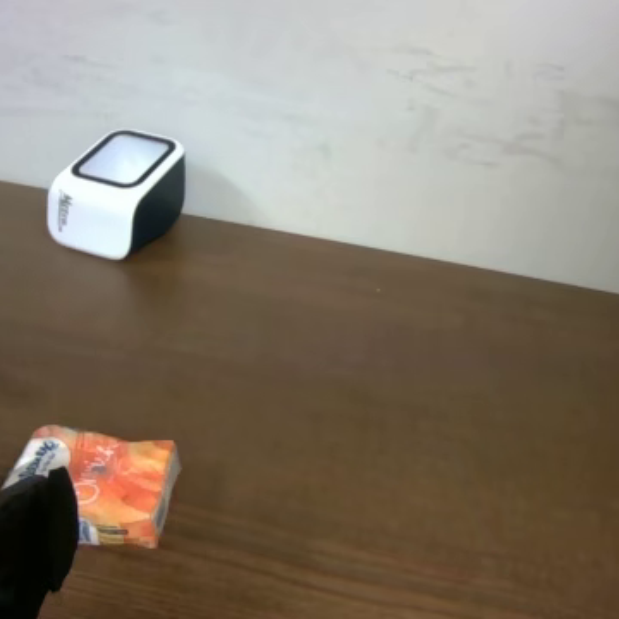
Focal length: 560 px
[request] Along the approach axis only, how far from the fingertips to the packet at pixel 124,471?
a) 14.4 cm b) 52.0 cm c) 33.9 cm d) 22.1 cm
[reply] a) 14.4 cm
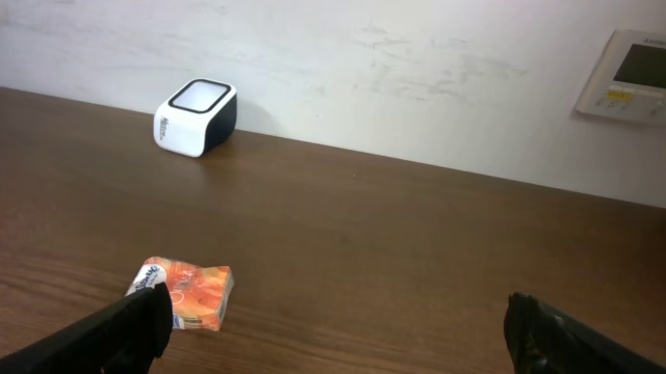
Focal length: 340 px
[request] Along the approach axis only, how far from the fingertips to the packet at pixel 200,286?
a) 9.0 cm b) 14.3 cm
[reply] b) 14.3 cm
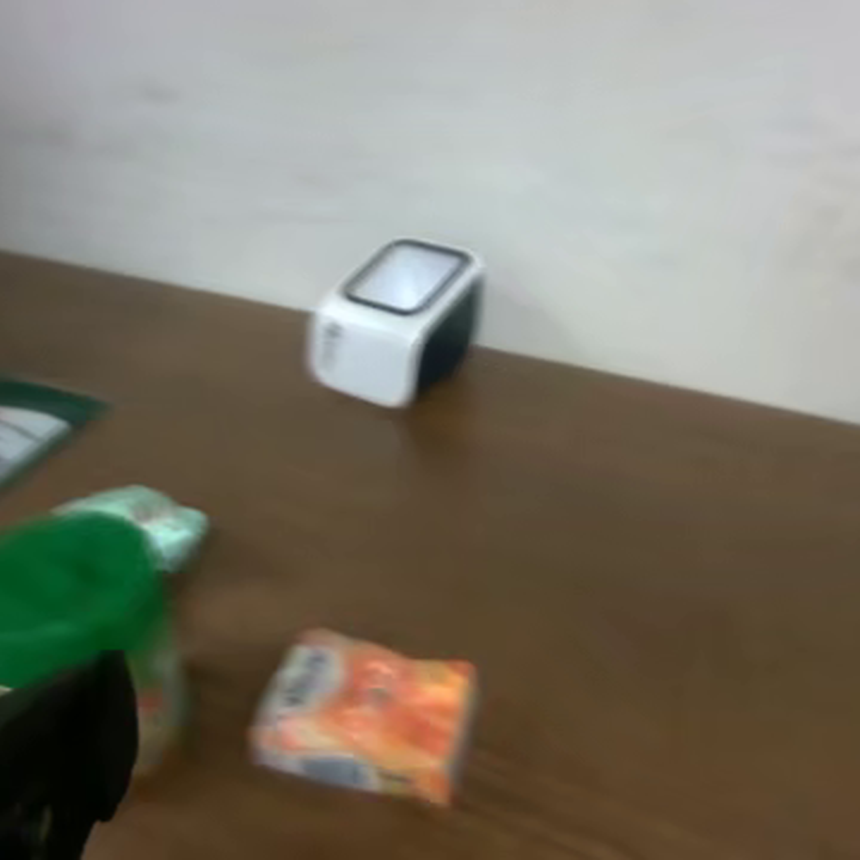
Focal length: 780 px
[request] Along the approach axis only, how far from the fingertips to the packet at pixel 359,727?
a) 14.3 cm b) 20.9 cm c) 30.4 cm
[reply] a) 14.3 cm
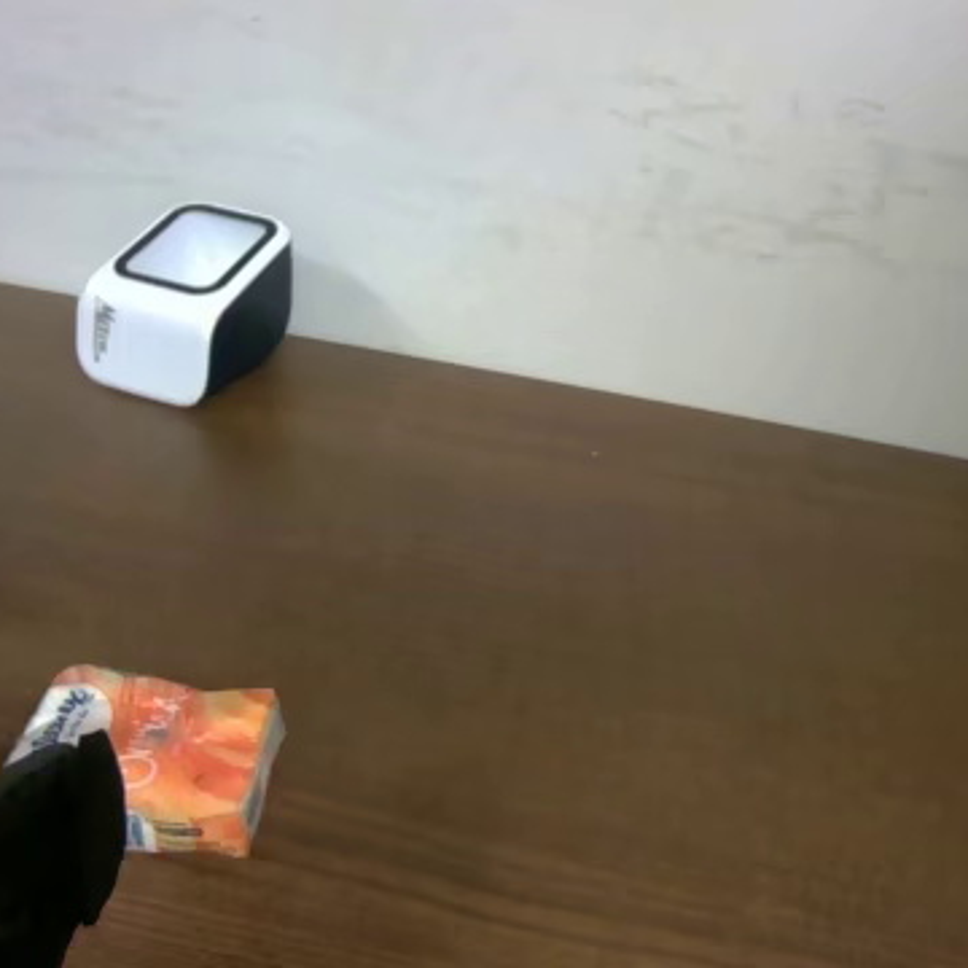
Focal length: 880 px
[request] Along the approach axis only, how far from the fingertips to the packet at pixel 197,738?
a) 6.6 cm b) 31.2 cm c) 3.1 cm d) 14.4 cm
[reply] d) 14.4 cm
